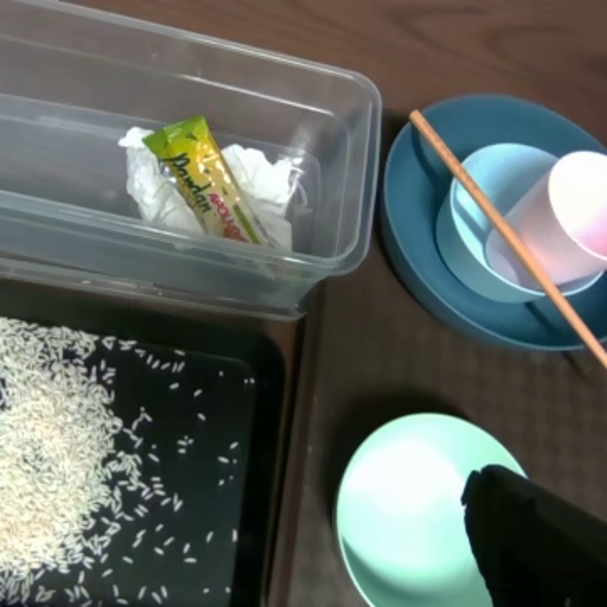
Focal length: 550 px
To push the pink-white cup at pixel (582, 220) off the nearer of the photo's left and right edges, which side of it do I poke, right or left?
left

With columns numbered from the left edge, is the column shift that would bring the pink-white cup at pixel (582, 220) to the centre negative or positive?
negative

